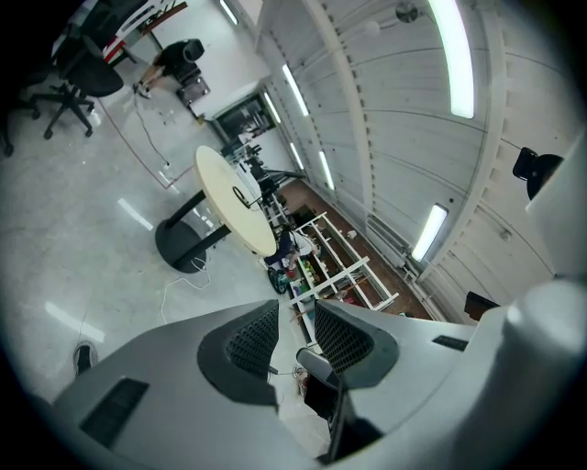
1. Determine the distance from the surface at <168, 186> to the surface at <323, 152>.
318 cm
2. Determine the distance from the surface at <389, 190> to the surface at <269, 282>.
281 cm
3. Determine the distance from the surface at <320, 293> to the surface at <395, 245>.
190 cm
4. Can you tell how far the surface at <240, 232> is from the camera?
64 cm
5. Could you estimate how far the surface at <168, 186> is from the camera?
115 cm
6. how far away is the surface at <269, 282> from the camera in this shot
241 cm
